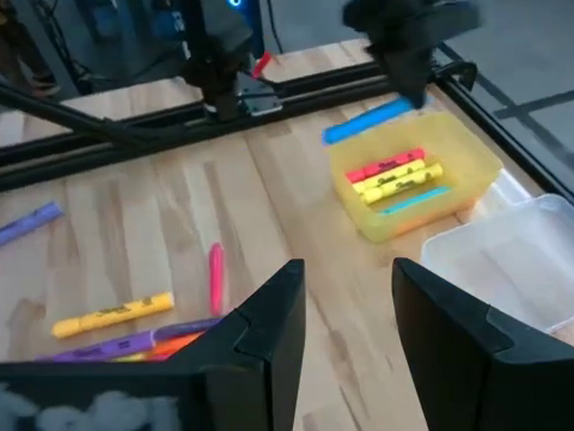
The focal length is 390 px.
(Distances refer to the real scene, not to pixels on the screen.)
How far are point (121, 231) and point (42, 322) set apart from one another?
129 mm

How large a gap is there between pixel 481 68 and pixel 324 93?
2003 mm

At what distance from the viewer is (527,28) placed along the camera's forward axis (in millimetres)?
2466

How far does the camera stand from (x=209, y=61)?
0.513m

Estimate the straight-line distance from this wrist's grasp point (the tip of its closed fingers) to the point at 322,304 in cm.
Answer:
32.7

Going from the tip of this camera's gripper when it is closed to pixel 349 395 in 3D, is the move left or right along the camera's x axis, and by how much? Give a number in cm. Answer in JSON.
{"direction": "right", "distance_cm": 4.0}

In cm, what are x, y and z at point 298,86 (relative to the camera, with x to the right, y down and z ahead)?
(2.0, -21.3, 64.7)

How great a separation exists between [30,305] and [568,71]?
8.911 ft

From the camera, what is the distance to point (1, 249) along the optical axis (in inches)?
19.71

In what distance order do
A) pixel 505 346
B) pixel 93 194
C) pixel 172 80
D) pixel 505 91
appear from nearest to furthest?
pixel 505 346
pixel 93 194
pixel 172 80
pixel 505 91

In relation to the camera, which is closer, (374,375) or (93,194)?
(374,375)

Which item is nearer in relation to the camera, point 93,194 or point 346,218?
point 346,218

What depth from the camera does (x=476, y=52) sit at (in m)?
2.309

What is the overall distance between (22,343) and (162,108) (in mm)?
395

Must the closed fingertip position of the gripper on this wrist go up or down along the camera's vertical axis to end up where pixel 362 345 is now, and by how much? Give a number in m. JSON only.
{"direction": "down", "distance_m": 0.114}

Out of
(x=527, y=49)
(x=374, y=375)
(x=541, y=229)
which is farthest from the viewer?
(x=527, y=49)

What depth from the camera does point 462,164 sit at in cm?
50.7

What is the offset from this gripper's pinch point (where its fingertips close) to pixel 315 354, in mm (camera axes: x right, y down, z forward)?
(9, 122, 283)

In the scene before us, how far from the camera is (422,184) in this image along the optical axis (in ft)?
1.700

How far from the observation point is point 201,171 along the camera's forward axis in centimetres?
56.4

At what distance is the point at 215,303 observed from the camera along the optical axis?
430 mm

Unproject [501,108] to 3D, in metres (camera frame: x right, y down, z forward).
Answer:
(1.125, -0.562, 1.950)

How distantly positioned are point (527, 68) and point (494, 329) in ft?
8.732

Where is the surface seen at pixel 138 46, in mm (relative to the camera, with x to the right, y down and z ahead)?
(-834, -954, 2259)

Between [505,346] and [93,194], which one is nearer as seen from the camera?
[505,346]

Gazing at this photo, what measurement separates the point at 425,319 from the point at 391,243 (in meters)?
0.394

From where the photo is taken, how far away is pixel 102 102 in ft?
2.236
